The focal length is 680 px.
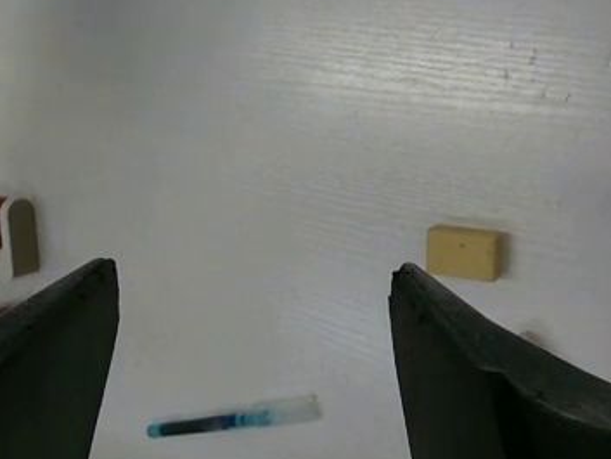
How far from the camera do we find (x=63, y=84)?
0.465m

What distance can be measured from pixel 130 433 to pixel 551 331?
31.4cm

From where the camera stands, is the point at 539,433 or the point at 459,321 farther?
the point at 459,321

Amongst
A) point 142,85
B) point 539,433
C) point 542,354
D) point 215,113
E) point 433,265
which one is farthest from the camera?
point 142,85

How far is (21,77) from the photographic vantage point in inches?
19.30

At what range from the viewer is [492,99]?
307 millimetres

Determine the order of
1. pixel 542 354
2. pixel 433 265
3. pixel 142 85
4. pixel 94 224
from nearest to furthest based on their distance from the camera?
1. pixel 542 354
2. pixel 433 265
3. pixel 142 85
4. pixel 94 224

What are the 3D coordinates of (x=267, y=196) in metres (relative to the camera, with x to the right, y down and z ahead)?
(-0.022, -0.019, 0.386)

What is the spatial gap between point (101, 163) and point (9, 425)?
388 mm

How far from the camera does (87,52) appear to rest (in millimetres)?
447

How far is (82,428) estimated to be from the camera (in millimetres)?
124

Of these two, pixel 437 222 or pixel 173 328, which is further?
pixel 173 328

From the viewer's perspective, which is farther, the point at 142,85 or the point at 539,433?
the point at 142,85

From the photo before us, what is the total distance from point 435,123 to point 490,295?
8.5cm

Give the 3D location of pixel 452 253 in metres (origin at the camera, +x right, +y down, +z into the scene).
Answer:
(0.068, 0.011, 0.319)

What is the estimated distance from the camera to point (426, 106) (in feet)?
1.065

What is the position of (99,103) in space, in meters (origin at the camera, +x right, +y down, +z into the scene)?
(-0.139, -0.085, 0.448)

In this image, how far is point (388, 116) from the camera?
13.25 inches

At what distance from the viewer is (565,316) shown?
30.8 centimetres

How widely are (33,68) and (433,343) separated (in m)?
0.453

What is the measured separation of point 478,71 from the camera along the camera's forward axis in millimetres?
308

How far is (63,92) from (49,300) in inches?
15.38

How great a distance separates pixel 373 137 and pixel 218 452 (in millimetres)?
233
